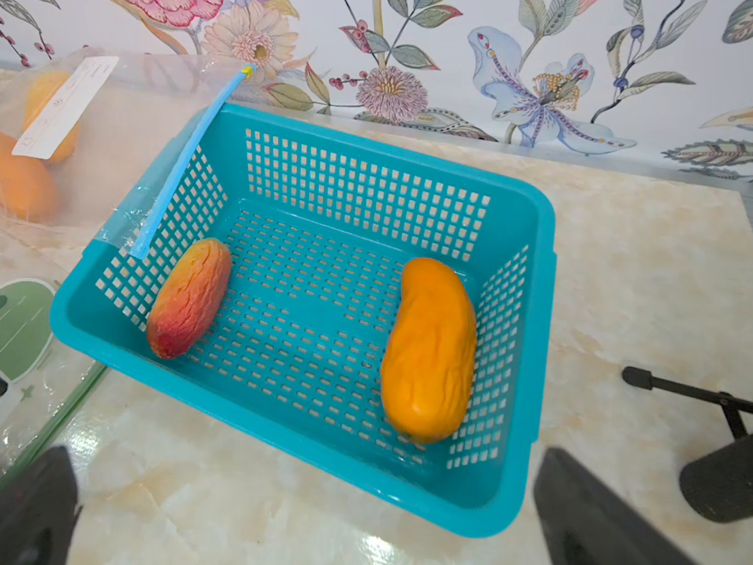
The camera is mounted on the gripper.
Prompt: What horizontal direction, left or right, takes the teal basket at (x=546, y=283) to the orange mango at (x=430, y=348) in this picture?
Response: left

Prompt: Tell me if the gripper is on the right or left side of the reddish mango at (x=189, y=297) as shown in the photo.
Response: right

